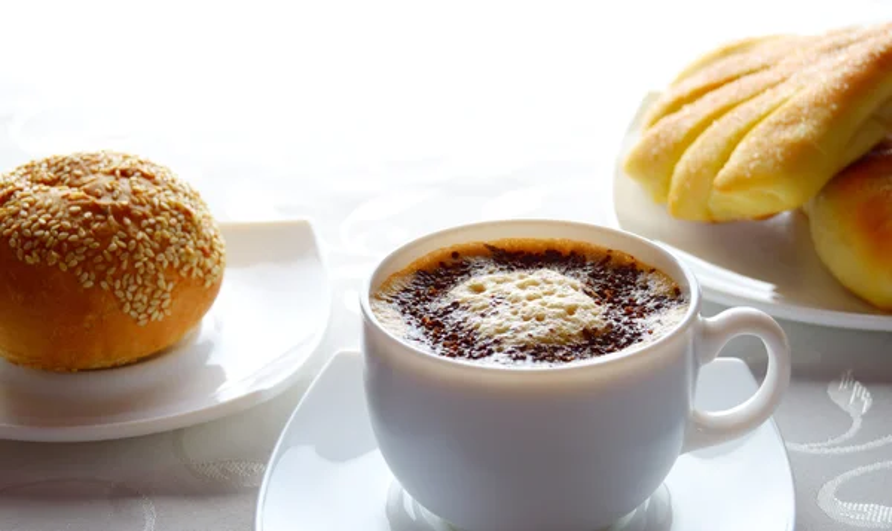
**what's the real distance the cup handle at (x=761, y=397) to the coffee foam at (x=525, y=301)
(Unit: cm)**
7 cm

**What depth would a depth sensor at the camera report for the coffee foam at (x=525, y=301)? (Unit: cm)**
45 cm

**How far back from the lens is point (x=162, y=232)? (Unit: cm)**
54 cm

